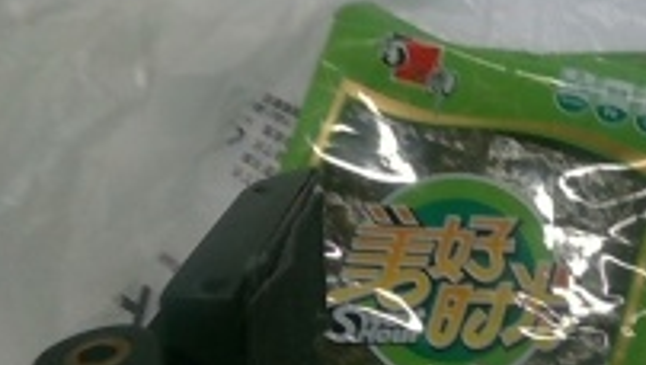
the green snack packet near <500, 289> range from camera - 15.7cm
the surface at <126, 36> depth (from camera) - 14.1cm
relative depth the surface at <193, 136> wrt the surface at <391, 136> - 3.6cm
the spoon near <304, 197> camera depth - spoon not found
